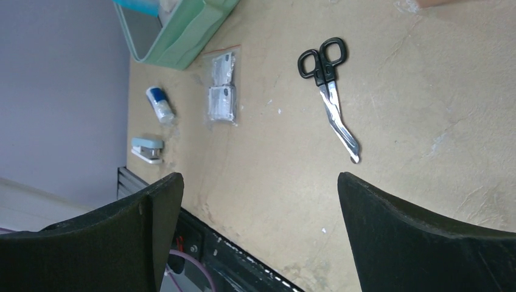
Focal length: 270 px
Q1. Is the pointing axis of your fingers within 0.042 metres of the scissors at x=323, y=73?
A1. nope

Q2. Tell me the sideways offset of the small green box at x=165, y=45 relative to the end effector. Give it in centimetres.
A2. left: 15.1 centimetres

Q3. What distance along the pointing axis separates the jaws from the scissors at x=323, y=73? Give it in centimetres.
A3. 18.3 centimetres

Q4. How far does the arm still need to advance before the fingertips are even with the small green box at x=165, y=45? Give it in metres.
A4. 0.304 metres

